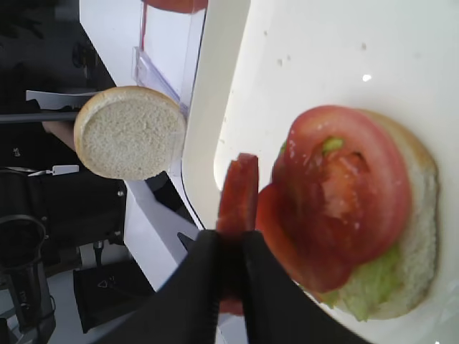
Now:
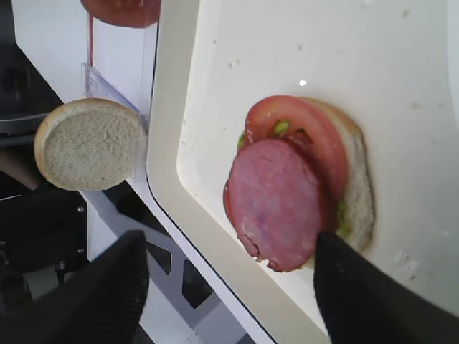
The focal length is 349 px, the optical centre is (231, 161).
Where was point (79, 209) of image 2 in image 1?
[119, 193]
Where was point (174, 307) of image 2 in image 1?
hidden
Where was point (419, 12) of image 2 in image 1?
out of view
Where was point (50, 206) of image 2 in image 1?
[92, 187]
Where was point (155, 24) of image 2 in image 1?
[202, 10]
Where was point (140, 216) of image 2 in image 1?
[176, 206]
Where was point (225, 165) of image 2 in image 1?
[264, 174]
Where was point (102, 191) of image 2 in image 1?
[141, 180]
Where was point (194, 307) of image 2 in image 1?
hidden
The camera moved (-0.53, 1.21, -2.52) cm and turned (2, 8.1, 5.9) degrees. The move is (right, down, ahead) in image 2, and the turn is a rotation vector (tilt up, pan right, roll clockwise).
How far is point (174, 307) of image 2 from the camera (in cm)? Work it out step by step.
In image 1: hidden, so can't triangulate
Estimated depth ≈ 47.1 cm
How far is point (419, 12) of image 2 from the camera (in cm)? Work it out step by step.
In image 1: out of view, so can't triangulate
Estimated depth ≈ 13.3 cm
